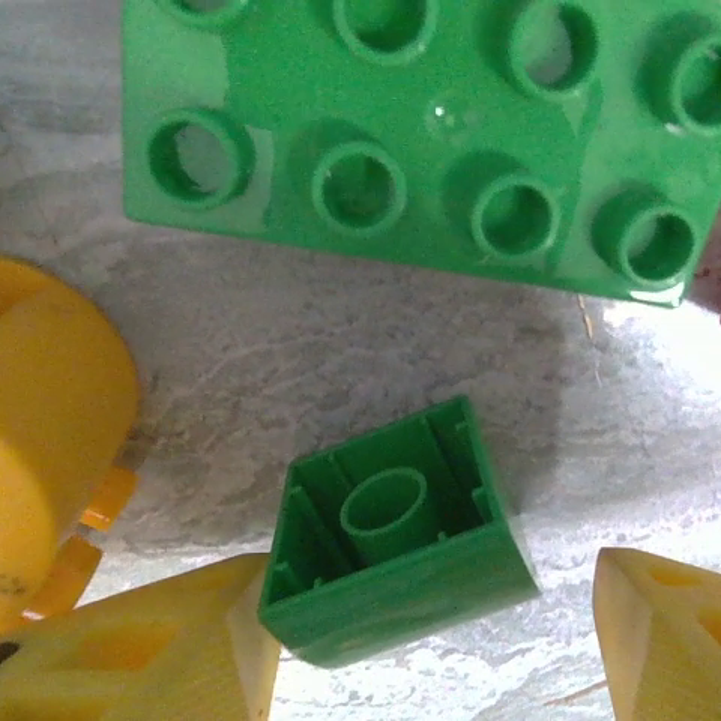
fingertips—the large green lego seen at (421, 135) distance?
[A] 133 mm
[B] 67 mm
B

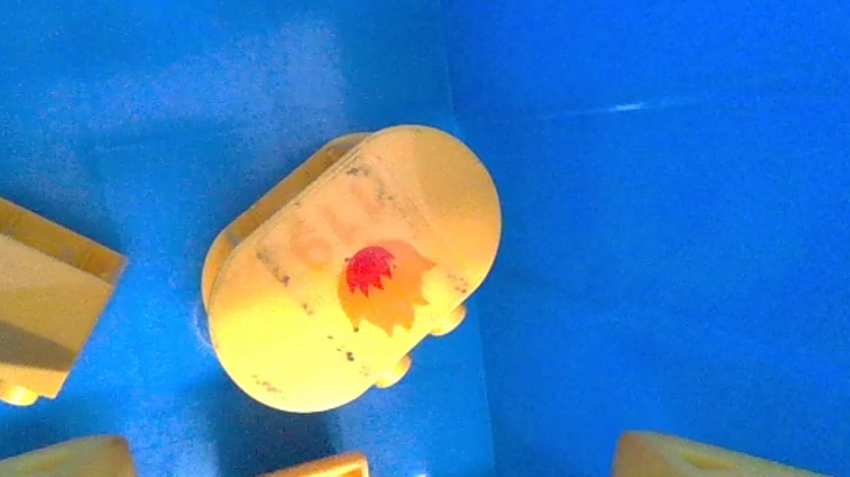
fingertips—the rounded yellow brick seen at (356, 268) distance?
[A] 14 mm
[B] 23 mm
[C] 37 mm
C

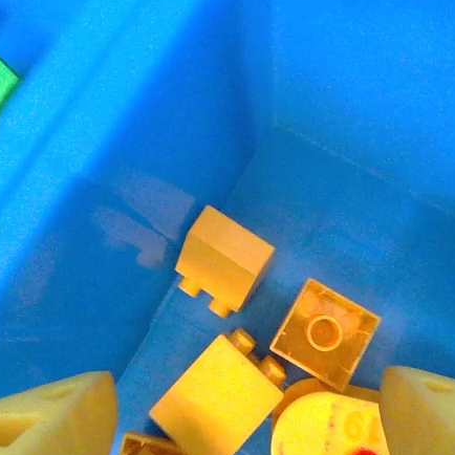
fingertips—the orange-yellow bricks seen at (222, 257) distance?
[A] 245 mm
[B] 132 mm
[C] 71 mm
C

